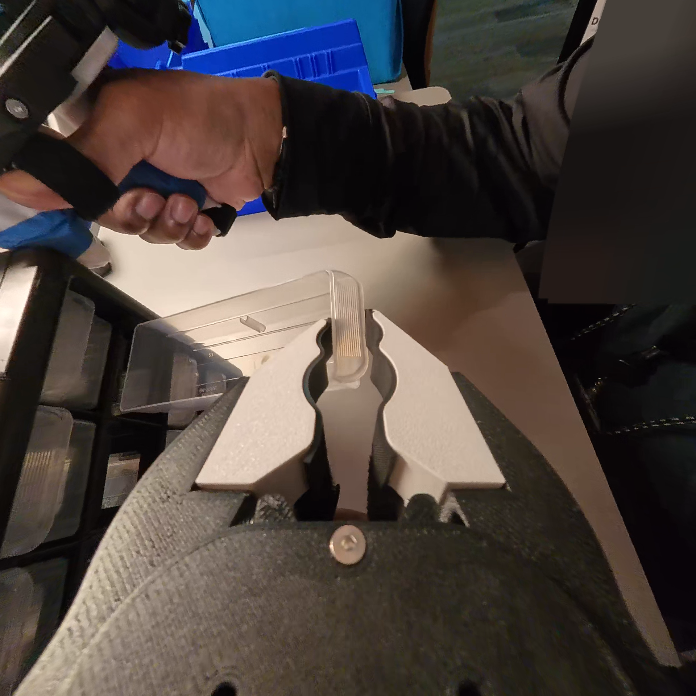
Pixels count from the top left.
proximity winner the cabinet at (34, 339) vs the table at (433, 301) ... cabinet
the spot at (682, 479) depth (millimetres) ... 303
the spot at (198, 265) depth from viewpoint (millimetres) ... 400
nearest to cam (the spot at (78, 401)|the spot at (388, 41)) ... spot at (78, 401)
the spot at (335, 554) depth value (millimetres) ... 50
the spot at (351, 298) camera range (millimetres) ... 142
